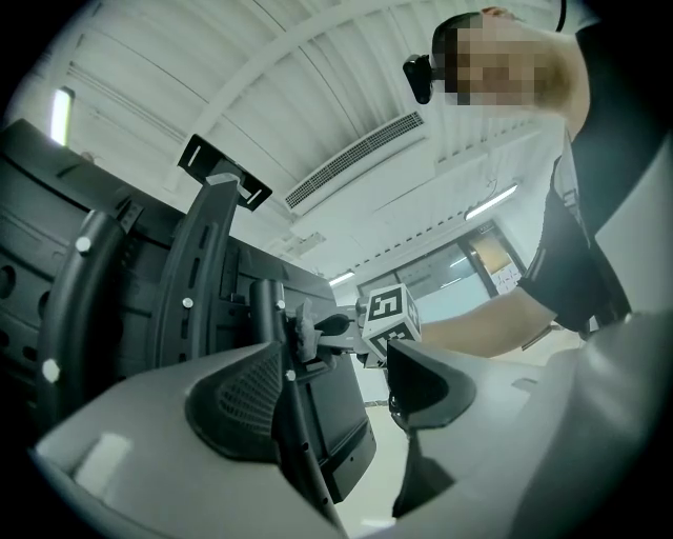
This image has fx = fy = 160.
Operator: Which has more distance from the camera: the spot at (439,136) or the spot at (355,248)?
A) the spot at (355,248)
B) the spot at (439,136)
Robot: A
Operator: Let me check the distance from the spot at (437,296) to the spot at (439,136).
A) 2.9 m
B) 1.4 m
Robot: A
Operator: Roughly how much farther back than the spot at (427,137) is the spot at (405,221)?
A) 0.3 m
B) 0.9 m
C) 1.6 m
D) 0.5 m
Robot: C
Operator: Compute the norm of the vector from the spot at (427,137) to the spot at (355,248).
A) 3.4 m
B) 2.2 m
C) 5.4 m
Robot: B
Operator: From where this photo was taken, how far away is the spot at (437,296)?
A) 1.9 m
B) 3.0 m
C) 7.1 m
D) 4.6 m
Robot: B
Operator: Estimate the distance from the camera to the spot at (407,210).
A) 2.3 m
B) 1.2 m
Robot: A
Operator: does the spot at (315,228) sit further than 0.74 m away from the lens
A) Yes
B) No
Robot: A
